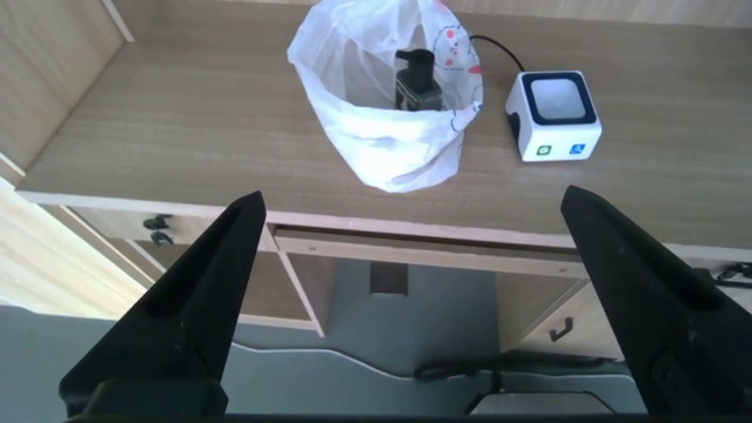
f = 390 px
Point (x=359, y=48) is 2.5 centimetres above the work surface.
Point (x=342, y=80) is 1.7 centimetres above the work surface.
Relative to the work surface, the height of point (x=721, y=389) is 33.7 centimetres.
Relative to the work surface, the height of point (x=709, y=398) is 33.4 centimetres.
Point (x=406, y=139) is 8.0 centimetres above the work surface.
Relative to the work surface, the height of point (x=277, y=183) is 0.0 centimetres.
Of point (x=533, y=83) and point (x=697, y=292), point (x=697, y=292) is higher.
